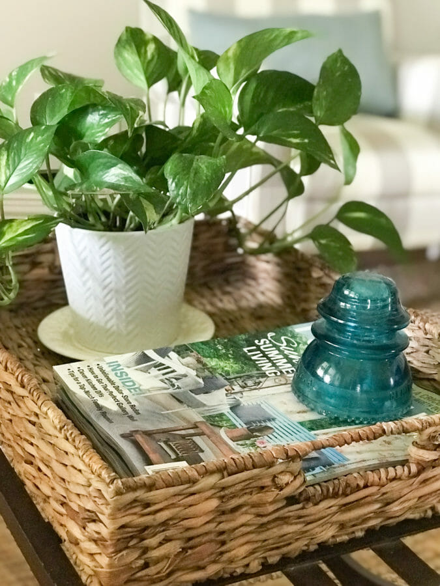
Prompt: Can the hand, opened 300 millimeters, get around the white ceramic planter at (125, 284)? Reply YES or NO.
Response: YES

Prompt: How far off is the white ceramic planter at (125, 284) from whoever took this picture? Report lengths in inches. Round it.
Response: ~44 inches

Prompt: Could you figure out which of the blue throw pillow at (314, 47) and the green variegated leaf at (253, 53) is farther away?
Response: the blue throw pillow

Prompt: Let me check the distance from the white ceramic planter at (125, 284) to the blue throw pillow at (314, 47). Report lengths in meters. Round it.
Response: ~1.28 meters

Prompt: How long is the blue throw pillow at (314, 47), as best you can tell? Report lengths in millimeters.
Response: ~409 millimeters

